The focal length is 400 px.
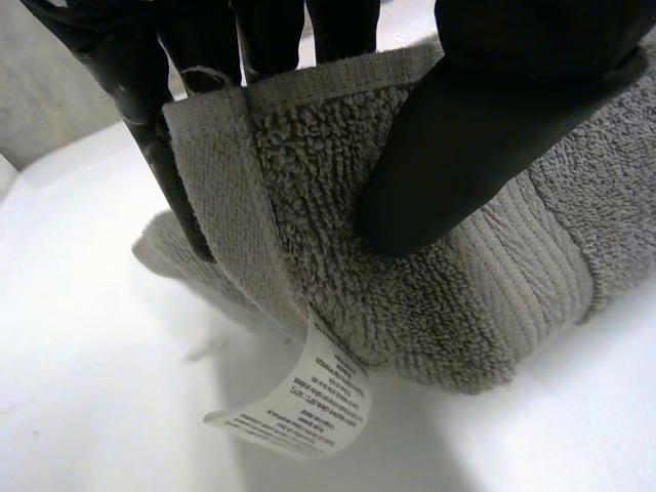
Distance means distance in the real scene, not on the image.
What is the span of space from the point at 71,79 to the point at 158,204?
0.343 metres

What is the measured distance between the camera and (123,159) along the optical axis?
549 millimetres

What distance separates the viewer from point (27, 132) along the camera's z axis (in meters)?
0.627

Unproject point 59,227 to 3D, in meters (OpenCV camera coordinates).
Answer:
(-0.302, -0.025, 0.448)

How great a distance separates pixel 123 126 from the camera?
0.637 meters

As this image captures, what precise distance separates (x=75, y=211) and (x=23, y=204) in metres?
0.111

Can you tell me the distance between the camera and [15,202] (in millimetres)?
529

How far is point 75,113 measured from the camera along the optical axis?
63.4cm

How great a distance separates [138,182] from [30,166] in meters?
0.284

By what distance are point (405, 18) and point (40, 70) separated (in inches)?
22.11

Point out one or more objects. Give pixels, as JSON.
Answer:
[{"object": "white printed label", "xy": [302, 394]}]

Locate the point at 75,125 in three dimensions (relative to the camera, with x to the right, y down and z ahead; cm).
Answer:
(-40.9, -20.0, 64.3)

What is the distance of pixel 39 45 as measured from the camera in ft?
1.887

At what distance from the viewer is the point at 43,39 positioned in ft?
1.882

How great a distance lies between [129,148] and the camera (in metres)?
0.570

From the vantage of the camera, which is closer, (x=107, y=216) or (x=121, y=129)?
(x=107, y=216)
